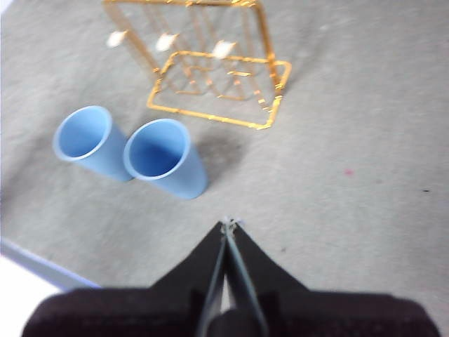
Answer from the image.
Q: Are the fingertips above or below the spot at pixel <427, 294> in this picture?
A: The fingertips appear above the spot at pixel <427, 294> in the picture.
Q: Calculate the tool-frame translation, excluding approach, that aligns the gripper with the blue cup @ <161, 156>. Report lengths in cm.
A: It's 9.7cm to the left and 7.5cm down in the gripper's frame.
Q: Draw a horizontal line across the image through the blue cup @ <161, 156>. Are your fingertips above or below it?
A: In the image, the fingertips are below the blue cup @ <161, 156>.
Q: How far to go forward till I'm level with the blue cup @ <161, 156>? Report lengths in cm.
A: Estimated 31.8cm.
